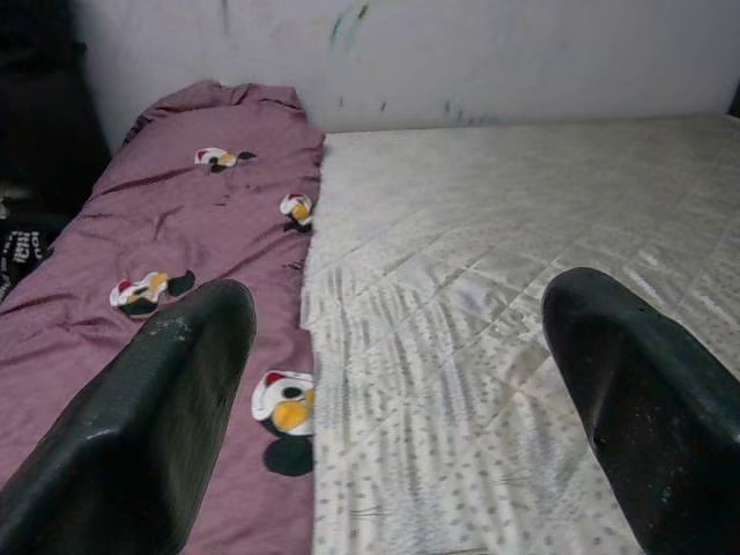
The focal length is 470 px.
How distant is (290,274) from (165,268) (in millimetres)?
200

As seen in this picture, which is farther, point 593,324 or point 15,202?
point 15,202

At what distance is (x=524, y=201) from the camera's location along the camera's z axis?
96.2 centimetres

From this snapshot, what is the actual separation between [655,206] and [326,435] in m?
0.81

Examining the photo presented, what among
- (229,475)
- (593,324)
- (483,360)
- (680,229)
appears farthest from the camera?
(680,229)

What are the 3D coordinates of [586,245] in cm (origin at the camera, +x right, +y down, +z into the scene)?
(37.0, -6.0, 81.9)

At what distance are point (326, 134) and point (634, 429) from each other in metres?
1.34

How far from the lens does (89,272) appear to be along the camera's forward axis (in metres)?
0.75

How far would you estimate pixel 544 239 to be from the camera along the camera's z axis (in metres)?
0.84

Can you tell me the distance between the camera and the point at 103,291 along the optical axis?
70.3 cm

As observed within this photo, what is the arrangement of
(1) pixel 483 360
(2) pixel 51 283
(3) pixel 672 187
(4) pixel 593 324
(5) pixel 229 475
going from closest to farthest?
(4) pixel 593 324
(5) pixel 229 475
(1) pixel 483 360
(2) pixel 51 283
(3) pixel 672 187

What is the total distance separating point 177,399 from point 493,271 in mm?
730

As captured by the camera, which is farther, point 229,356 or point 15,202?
point 15,202

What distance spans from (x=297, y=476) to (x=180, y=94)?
1086 millimetres

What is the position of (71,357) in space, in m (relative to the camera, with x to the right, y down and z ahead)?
(-0.385, 0.099, 0.595)

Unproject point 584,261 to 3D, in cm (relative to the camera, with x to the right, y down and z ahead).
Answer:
(34.7, -3.0, 77.8)

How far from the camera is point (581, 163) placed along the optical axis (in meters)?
1.13

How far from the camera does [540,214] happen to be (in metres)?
0.91

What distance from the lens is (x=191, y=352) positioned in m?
0.07

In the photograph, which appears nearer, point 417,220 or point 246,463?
point 246,463

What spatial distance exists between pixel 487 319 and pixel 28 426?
567mm

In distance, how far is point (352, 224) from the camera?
89.6 centimetres

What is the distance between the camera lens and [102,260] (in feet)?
2.54
